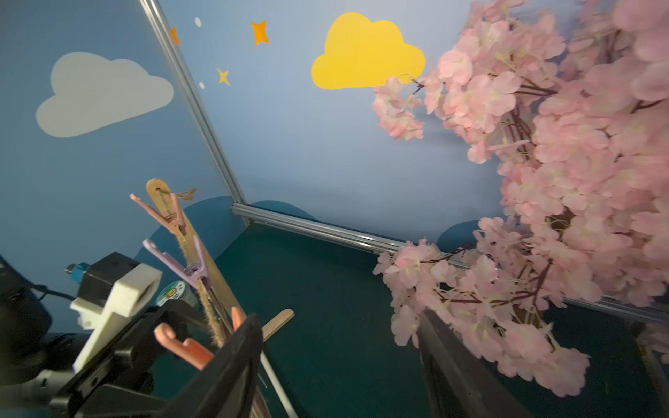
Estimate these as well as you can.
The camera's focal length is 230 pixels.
The distance between the camera and pixel (548, 289) comes out to 11.3 inches.
In this image, pixel (433, 167) is behind pixel (526, 202) by roughly 9.4 inches.
Pixel (299, 62) sits 22.1 inches from the camera.
From the viewpoint of this photo, pixel (210, 100) is 30.2 inches away.
From where the picture was taken, pixel (557, 368) is about 9.3 inches away.
The camera sees pixel (99, 234) at a depth of 25.1 inches.
A straight line from pixel (299, 62) to pixel (526, 202) would be 20.5 inches long.
